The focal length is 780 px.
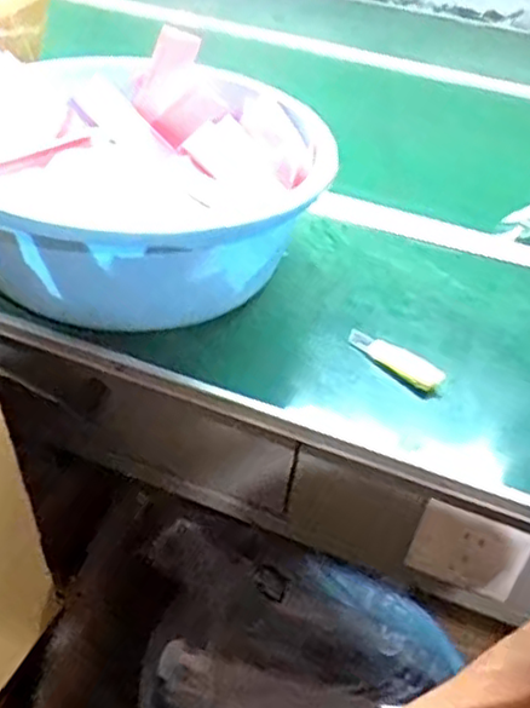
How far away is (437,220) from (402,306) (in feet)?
0.591

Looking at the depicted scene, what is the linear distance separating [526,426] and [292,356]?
20.2 centimetres

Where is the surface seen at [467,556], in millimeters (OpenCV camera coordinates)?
(163, 163, 650)

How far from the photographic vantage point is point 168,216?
2.660ft

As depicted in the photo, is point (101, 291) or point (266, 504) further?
point (266, 504)

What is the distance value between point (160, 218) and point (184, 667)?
1.516ft

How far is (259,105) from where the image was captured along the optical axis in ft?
2.516

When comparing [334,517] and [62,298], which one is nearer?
[62,298]

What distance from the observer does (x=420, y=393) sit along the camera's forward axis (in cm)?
65.1

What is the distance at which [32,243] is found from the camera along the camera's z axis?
0.581 m

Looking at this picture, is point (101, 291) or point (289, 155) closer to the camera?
point (101, 291)

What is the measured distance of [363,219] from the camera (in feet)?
2.884

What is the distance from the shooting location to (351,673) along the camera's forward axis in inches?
32.63

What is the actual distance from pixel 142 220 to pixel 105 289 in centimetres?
21.1

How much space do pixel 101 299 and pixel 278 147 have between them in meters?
0.263

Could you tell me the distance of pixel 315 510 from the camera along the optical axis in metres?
0.695

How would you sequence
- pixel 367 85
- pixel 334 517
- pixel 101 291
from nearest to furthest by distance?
pixel 101 291 < pixel 334 517 < pixel 367 85

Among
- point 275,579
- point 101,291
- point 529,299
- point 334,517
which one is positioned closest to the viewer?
point 101,291

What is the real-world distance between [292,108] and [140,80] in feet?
0.501

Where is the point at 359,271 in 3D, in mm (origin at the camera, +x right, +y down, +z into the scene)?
(93, -81, 766)

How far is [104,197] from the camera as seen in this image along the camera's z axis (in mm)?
778

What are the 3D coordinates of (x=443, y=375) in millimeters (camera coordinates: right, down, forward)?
(149, 18, 664)

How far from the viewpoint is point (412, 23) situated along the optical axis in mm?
1487
